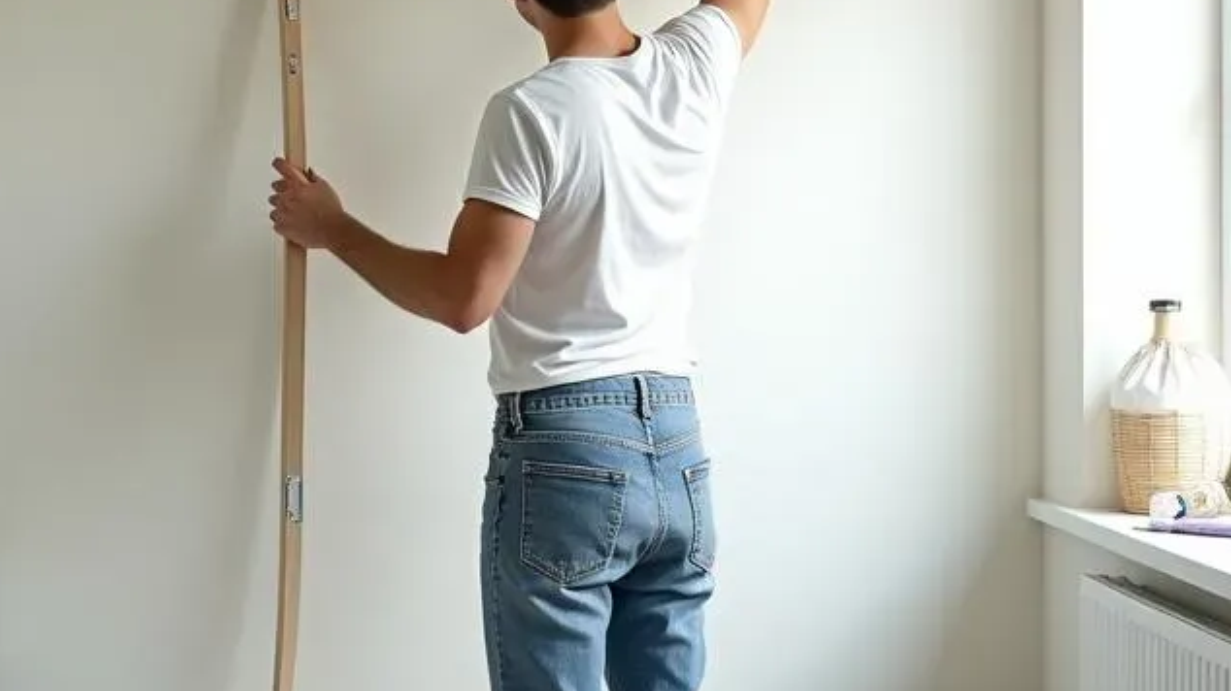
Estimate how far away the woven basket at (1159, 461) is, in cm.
274.8
